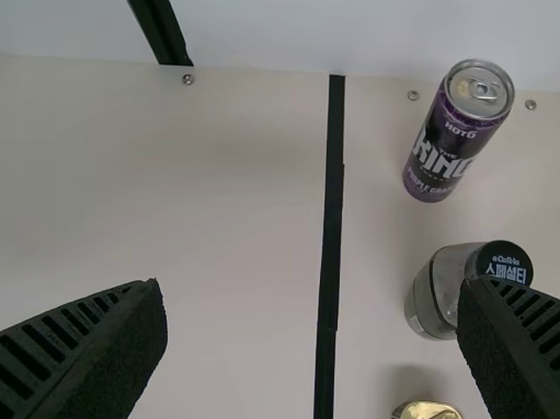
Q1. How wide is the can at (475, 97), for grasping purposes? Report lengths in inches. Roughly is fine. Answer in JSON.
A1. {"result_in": 2}

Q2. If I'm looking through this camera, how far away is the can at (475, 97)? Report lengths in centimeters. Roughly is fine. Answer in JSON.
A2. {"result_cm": 32}

